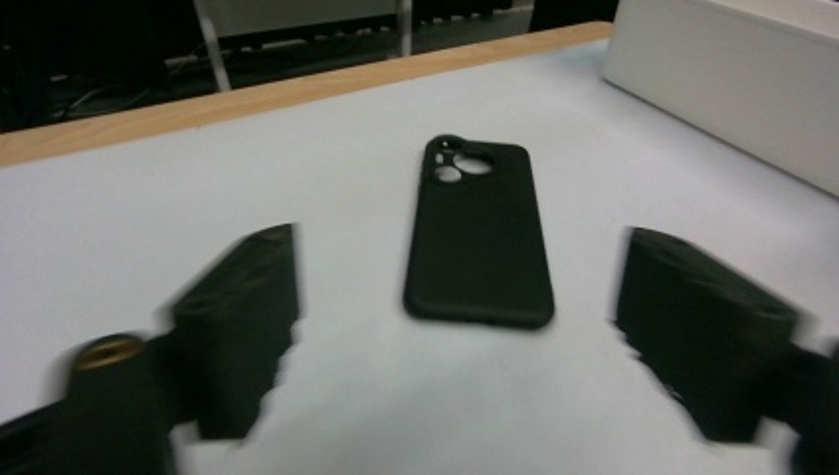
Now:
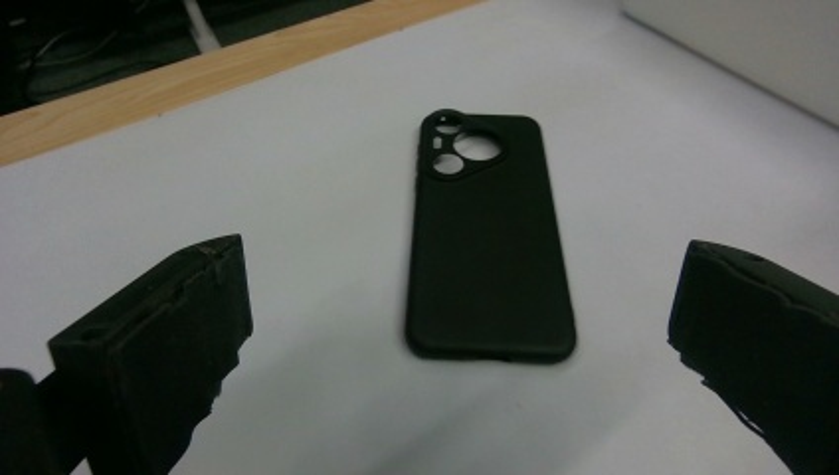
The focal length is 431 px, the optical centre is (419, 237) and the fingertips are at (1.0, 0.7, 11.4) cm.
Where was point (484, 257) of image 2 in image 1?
[476, 243]
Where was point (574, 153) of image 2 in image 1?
[558, 176]
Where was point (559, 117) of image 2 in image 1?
[545, 149]
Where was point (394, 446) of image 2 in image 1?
[391, 390]
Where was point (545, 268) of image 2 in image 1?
[528, 254]
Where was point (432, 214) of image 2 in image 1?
[432, 210]
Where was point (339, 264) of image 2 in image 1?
[347, 246]
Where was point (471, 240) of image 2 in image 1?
[465, 230]
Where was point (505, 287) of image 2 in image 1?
[493, 267]
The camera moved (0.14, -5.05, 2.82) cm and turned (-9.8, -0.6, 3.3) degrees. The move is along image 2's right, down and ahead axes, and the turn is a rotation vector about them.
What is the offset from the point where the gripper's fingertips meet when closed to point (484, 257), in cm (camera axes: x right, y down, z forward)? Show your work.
In image 1: (476, 243)
Lens distortion: small
Without the rotation = (476, 243) rotated by (9.8, 0.6, -3.3) degrees = (479, 165)
Shift in y = 165 - 257 = -92 px
Pixels from centre = 165 - 237 = -72 px
Depth = (focal length * move down - pixels from centre * move ahead) / shift = (431 * (-5.05) - (-72) * 2.82) / (-92) = (-2176.55 - (-203.04)) / (-92) = -1973.51 / (-92) = 21.5 cm
Right of the camera = (x - centre x) * depth / focal length = (484 - 419) * 21.5 / 431 = 3.2 cm
Down from the camera = (y - centre y) * depth / focal length = (257 - 237) * 21.5 / 431 = 1.0 cm
Offset = (right, down, depth) - fingertips = (3.2, 1.0, 21.5) - (1.0, 0.7, 11.4) = (2.2, 0.3, 10.1) cm
Is that point where the fingertips would close? no
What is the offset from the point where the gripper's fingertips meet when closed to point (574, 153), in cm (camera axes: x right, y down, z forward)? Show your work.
In image 1: (558, 176)
Lens distortion: small
Without the rotation = (558, 176) rotated by (9.8, 0.6, -3.3) degrees = (563, 89)
Shift in y = 89 - 153 = -64 px
Pixels from centre = 89 - 237 = -148 px
Depth = (focal length * move down - pixels from centre * move ahead) / shift = (431 * (-5.05) - (-148) * 2.82) / (-64) = (-2176.55 - (-417.36)) / (-64) = -1759.19 / (-64) = 27.5 cm
Right of the camera = (x - centre x) * depth / focal length = (574 - 419) * 27.5 / 431 = 9.9 cm
Down from the camera = (y - centre y) * depth / focal length = (153 - 237) * 27.5 / 431 = -5.4 cm
Offset = (right, down, depth) - fingertips = (9.9, -5.4, 27.5) - (1.0, 0.7, 11.4) = (8.9, -6.1, 16.1) cm
Is that point where the fingertips would close? no
